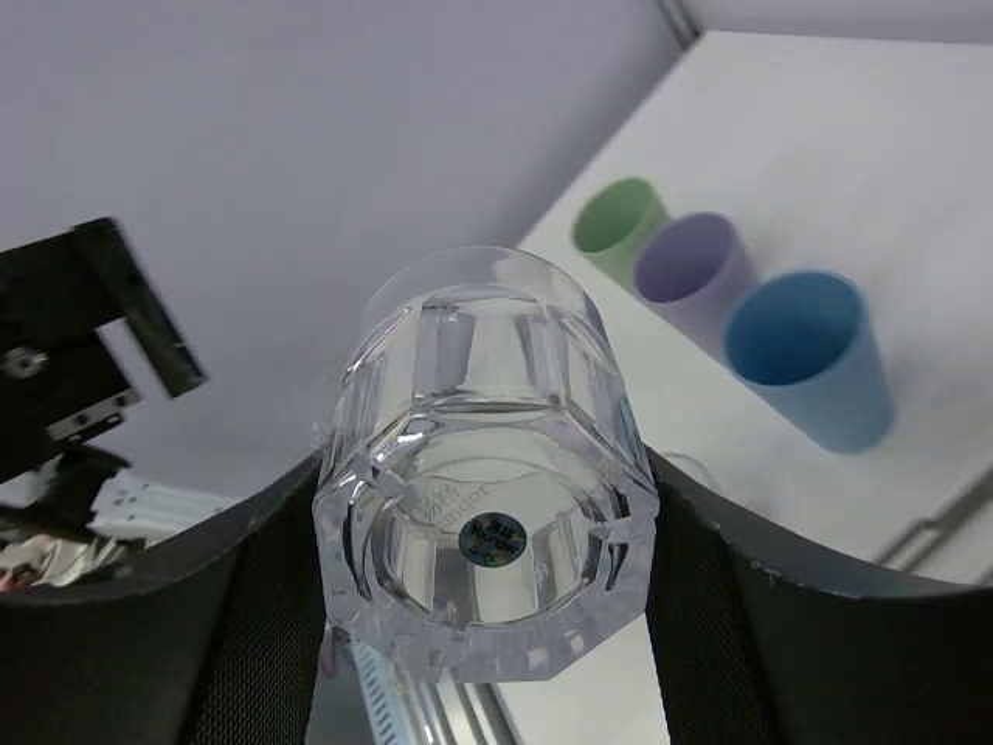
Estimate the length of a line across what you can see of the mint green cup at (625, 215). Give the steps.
Real span ≈ 9.0 cm
Opposite edges: (599, 267), (643, 180)
Apparent span = √((643 - 599)² + (267 - 180)²) = 97 px
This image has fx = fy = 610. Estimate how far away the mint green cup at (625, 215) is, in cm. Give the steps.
Distance = focal length · real span / apparent span = 610 · 9.0 / 97 = 56.6 cm
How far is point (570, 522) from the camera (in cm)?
11.0
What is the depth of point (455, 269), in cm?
15.3
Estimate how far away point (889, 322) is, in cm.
46.0
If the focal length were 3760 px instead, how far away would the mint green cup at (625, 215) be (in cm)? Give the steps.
Distance = focal length · real span / apparent span = 3760 · 9.0 / 97 = 348.9 cm
